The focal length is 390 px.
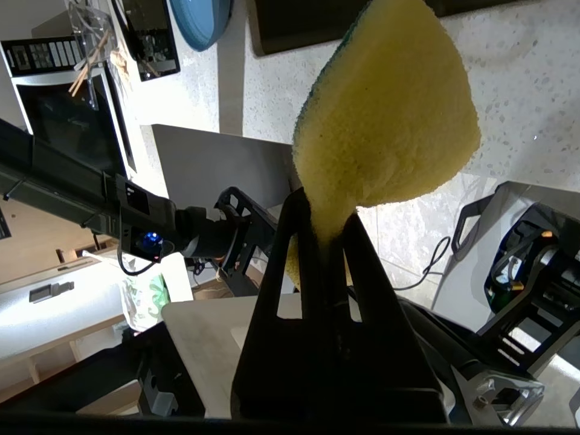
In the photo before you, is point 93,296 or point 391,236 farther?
point 93,296

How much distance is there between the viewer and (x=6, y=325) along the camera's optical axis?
2.898 meters

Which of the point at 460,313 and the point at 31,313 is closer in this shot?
the point at 460,313

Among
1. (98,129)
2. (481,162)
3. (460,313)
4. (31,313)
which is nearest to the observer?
(481,162)

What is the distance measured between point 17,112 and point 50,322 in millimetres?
2170

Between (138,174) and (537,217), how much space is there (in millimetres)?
1253

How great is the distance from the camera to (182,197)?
1290mm

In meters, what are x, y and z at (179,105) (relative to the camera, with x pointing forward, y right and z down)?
(0.758, -0.217, -0.220)

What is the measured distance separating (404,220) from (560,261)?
721 mm

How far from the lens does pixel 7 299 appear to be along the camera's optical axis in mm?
2988

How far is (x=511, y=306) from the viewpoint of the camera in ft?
2.863

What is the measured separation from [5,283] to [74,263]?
505mm

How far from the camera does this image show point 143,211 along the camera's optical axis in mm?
543

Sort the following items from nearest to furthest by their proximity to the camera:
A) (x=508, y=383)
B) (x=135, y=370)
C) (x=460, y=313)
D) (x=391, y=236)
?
(x=135, y=370) → (x=508, y=383) → (x=460, y=313) → (x=391, y=236)

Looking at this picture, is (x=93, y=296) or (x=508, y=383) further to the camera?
(x=93, y=296)

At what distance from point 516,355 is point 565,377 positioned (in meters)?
0.278

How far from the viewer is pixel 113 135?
1.346 metres

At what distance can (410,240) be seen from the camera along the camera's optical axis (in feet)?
5.114

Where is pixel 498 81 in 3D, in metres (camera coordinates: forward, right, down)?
(0.234, 0.123, -0.081)

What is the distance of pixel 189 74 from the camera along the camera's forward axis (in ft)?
2.171

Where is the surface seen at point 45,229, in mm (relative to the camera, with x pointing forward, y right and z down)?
(3059, -1968, 97)

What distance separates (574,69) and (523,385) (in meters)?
0.567

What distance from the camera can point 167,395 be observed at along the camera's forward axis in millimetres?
270
